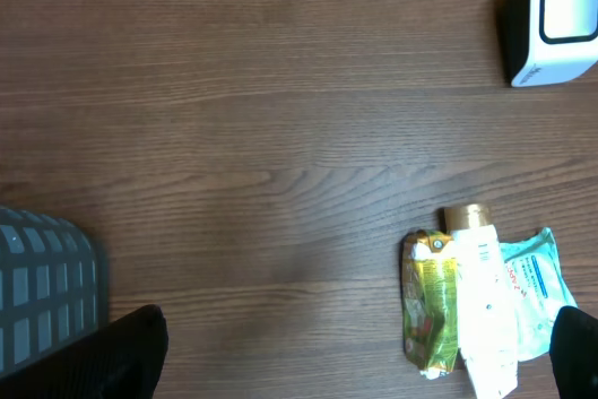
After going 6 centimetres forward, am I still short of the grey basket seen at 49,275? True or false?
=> True
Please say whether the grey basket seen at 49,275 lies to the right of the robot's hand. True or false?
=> False
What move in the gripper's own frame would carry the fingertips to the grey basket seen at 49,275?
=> Left: 23.5 centimetres; down: 10.6 centimetres; forward: 15.4 centimetres
